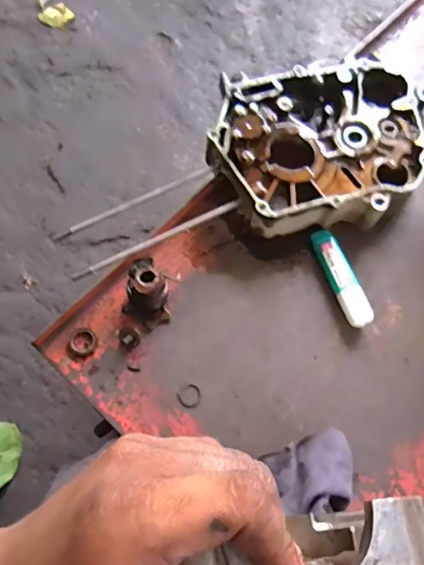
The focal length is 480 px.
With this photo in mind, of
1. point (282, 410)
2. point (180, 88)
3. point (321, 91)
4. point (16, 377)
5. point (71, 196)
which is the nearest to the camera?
point (282, 410)

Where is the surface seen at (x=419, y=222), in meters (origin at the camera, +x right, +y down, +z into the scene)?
(0.226, -0.065, 0.522)

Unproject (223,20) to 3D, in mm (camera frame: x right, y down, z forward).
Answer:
(21, -487, 895)

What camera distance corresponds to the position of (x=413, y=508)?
20.1 cm

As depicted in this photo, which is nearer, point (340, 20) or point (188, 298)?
point (188, 298)

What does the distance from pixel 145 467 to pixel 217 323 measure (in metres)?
0.299

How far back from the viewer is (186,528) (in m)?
0.149

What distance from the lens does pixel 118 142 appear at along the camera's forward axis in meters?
0.755

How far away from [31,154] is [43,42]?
0.251 meters

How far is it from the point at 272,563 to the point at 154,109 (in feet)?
2.460

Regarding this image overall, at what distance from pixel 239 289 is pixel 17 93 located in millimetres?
585

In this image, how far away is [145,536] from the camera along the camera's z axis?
0.481 ft

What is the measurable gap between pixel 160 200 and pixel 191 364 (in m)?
0.314

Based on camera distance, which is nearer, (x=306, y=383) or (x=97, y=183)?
(x=306, y=383)

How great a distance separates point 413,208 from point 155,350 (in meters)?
0.321

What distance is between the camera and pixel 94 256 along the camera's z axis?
0.678 meters

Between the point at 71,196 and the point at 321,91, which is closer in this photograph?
the point at 321,91

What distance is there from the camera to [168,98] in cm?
80.9

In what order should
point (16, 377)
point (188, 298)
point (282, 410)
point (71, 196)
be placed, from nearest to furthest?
point (282, 410) → point (188, 298) → point (16, 377) → point (71, 196)

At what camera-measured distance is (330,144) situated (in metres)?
0.508

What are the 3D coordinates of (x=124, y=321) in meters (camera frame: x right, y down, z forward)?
(-0.086, 0.038, 0.466)

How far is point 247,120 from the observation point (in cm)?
47.8

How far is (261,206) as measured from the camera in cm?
46.1
